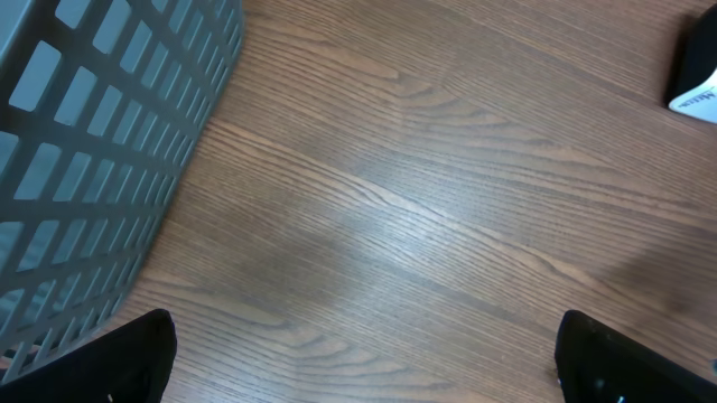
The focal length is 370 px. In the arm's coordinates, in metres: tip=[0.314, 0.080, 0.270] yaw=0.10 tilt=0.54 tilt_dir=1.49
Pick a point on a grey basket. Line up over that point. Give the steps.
Grey basket: at (118, 65)
Going straight down, the gripper lands at: (331, 256)
Offset right in the picture ≈ -0.111 m
Offset up in the picture ≈ 0.106 m
Picture right, in the arm's axes = (cos(yaw), sin(yaw)) = (cos(0.10), sin(0.10)) = (0.995, 0.100)
Picture up, in the arm's axes = (-sin(yaw), cos(yaw)) = (-0.100, 0.995)
Move = offset right × picture right + offset up × picture up = -0.111 × (0.995, 0.100) + 0.106 × (-0.100, 0.995) = (-0.121, 0.094) m
Goal = tip + move = (0.314, 0.080) + (-0.121, 0.094) = (0.193, 0.174) m
Distance to move = √((-0.121)² + 0.094²) = 0.153 m
Lined up to begin with (within 0.02 m)? 0.153 ≥ 0.02, so no
